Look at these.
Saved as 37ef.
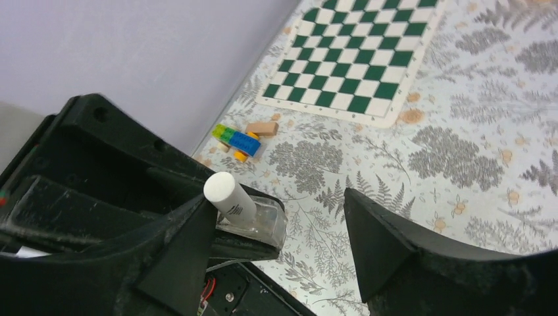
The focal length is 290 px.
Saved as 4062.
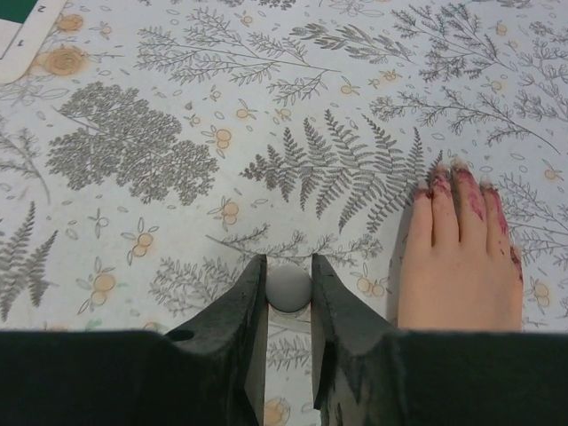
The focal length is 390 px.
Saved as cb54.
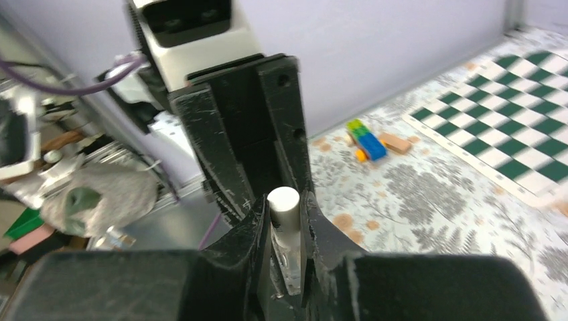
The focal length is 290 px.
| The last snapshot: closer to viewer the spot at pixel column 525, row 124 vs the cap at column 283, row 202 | cap at column 283, row 202 |
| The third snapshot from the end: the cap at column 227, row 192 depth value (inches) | 4.9 |
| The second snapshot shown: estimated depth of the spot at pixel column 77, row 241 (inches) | 10.0 |
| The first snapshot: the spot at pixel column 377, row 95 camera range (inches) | 20.5 |
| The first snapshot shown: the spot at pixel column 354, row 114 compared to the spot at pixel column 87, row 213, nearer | spot at pixel column 87, row 213 |
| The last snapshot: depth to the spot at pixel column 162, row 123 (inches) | 19.5 |
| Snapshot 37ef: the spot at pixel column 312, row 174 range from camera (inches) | 20.2 |
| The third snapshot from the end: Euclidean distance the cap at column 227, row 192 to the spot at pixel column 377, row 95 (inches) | 18.2 |
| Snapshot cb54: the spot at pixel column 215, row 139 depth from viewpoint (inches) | 6.1 |
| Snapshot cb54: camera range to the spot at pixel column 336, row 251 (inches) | 3.0 |
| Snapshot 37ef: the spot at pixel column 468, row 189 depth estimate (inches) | 15.2 |
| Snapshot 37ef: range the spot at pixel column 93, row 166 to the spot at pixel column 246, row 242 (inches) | 3.5 |
